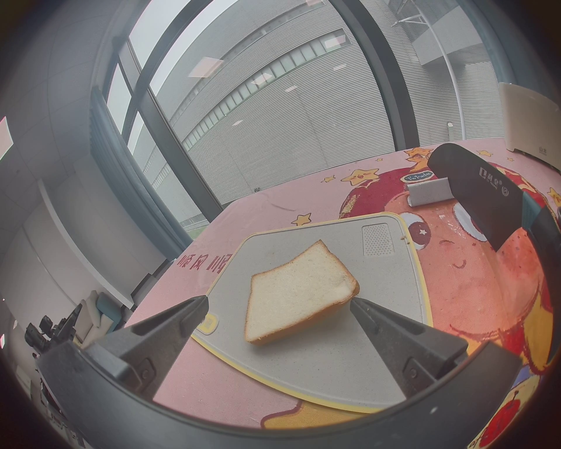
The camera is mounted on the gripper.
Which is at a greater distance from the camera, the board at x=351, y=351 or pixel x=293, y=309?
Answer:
pixel x=293, y=309
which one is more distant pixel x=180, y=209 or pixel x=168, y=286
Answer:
pixel x=180, y=209
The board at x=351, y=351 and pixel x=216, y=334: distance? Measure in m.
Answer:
0.14
